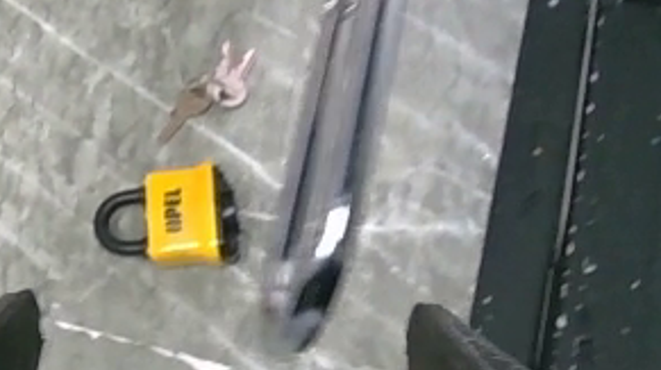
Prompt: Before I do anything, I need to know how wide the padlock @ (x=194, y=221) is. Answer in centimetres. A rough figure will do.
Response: Approx. 4 cm.

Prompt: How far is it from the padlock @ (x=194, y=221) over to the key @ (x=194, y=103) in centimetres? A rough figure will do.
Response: Approx. 9 cm.

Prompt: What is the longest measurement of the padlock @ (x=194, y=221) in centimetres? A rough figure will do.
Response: Approx. 7 cm.

